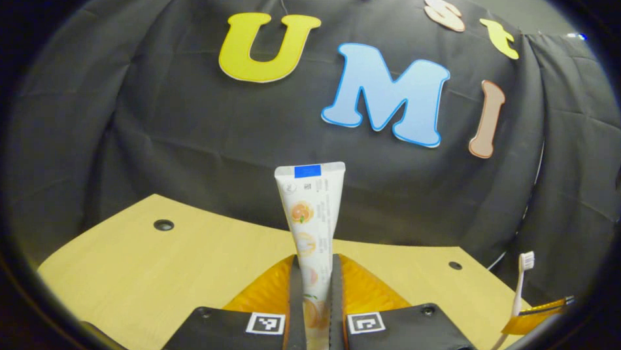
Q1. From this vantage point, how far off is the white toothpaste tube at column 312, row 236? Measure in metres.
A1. about 0.103 metres

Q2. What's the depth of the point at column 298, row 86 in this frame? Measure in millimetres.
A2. about 536 millimetres

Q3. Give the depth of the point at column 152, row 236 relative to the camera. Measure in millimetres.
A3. about 385 millimetres

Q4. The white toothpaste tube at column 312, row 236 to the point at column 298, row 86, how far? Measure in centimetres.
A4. about 53.7 centimetres

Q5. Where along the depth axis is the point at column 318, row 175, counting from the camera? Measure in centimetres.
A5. about 9.7 centimetres

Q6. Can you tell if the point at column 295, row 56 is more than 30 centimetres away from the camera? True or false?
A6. true

